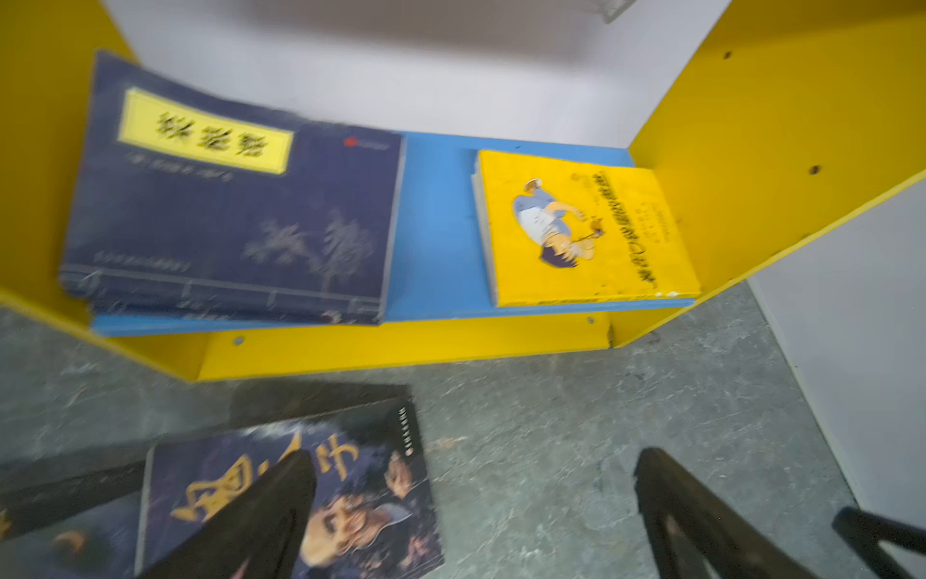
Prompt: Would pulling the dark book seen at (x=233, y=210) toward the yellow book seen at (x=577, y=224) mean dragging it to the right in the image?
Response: yes

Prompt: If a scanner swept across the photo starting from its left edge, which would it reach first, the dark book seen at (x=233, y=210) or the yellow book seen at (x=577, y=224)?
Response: the dark book

